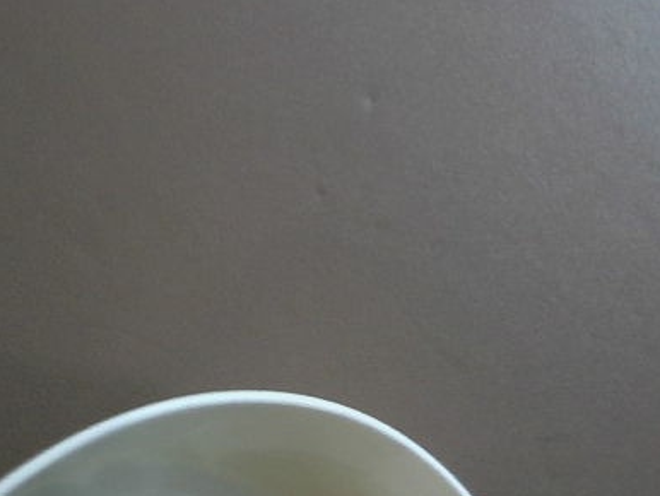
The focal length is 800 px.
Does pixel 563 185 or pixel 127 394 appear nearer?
pixel 127 394

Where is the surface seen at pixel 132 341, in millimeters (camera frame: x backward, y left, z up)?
(-176, 44, -21)

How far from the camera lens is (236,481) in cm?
17.4

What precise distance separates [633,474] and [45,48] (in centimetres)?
17.5

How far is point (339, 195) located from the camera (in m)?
0.20

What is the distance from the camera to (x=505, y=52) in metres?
0.22

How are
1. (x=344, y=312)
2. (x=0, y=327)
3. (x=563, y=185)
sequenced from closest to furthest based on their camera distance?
(x=0, y=327) < (x=344, y=312) < (x=563, y=185)

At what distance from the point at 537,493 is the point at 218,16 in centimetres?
13.9

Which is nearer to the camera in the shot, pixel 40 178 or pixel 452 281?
pixel 40 178

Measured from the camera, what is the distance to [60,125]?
0.598 feet

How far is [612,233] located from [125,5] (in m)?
0.14

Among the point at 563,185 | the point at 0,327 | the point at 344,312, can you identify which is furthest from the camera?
the point at 563,185

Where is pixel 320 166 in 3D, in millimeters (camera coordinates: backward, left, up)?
(-197, 2, 20)

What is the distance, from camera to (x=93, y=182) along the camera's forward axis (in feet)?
0.59

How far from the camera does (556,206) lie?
0.696 ft

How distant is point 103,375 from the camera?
173mm

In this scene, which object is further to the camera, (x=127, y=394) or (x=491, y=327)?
(x=491, y=327)

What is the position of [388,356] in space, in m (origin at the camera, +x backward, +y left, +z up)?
(-0.190, -0.014, -0.026)

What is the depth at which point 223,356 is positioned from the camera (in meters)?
0.18

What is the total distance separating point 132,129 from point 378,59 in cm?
6.7

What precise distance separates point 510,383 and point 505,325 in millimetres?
14

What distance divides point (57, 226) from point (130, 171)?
0.02 metres

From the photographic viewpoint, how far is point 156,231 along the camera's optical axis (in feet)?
0.60
